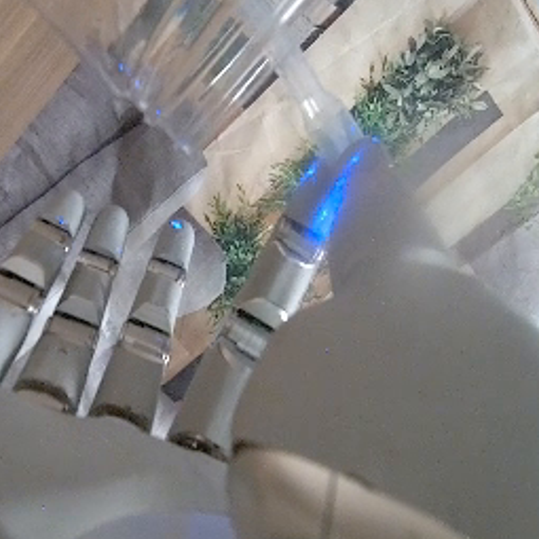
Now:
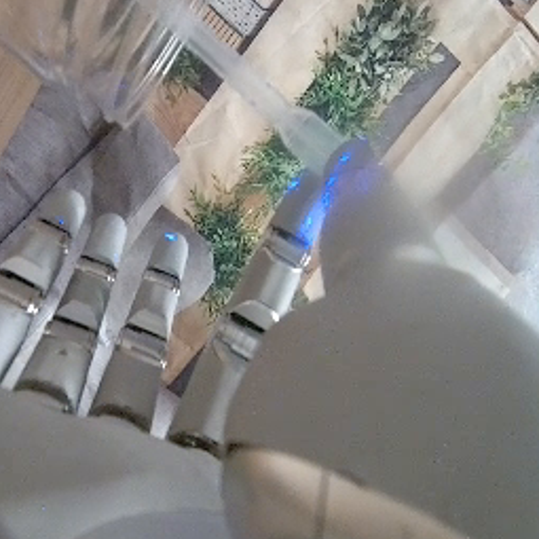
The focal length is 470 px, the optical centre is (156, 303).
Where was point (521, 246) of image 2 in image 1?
[530, 307]
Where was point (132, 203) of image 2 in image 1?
[152, 200]
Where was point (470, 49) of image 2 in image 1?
[514, 102]
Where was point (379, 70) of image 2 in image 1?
[420, 108]
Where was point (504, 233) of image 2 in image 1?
[516, 292]
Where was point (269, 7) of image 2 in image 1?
[321, 24]
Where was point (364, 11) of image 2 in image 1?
[415, 45]
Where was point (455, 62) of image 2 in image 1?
[497, 113]
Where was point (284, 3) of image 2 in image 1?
[336, 23]
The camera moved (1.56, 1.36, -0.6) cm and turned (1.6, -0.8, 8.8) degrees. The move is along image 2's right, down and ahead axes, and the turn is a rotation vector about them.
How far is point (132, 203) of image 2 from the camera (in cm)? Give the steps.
In image 1: (152, 200)
Lens distortion: small, but non-square pixels can throw off triangulation
Estimated depth ≈ 52.0 cm
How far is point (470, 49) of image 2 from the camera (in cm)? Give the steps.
In image 1: (514, 102)
Lens distortion: small, but non-square pixels can throw off triangulation
Estimated depth ≈ 50.5 cm
